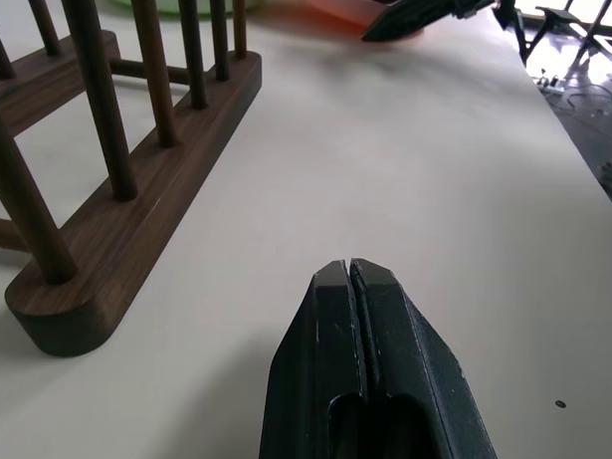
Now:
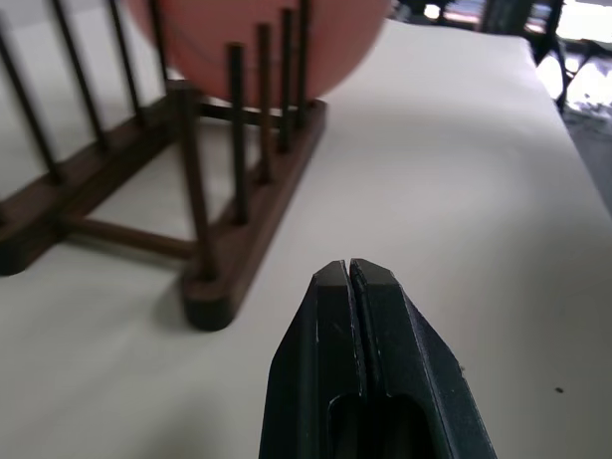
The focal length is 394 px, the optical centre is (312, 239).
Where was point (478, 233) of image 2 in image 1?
[444, 202]
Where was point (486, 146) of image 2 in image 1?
[449, 104]
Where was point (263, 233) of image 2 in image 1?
[155, 211]
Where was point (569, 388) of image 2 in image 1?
[572, 400]
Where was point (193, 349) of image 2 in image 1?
[42, 385]
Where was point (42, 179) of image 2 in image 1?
out of view
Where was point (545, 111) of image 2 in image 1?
[512, 67]
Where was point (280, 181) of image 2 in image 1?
[188, 144]
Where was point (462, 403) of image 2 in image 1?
on the gripper
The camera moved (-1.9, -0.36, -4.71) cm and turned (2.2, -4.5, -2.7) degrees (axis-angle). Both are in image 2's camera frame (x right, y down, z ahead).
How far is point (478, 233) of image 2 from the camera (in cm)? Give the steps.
Match in image 1: (444, 202)
Lens distortion: small
With the camera's turn undone = (444, 202) rotated by (-2.2, 4.5, 2.7) degrees = (480, 223)
Parallax in y = 223 - 233 = -10 px
Pixels from centre = 223 - 239 = -16 px
Depth = (focal length * move down - pixels from centre * move ahead) / parallax = (394 * (-0.36) - (-16) * (-4.71)) / (-10) = (-141.84 - 75.36) / (-10) = -217.2 / (-10) = 21.7 cm
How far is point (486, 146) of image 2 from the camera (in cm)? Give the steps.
Match in image 1: (449, 104)
Lens distortion: small
With the camera's turn undone = (449, 104) rotated by (-2.2, 4.5, 2.7) degrees = (489, 124)
Parallax in y = 124 - 146 = -22 px
Pixels from centre = 124 - 239 = -115 px
Depth = (focal length * move down - pixels from centre * move ahead) / parallax = (394 * (-0.36) - (-115) * (-4.71)) / (-22) = (-141.84 - 541.65) / (-22) = -683.49 / (-22) = 31.1 cm
